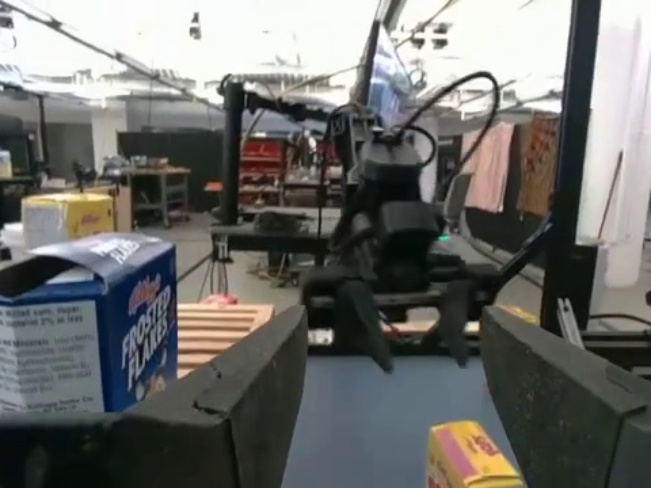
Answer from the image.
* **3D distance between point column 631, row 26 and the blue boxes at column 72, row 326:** 4.69 m
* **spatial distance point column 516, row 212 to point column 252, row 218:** 4.43 m
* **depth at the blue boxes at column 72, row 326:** 0.14 m
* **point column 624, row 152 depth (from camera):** 3.61 m
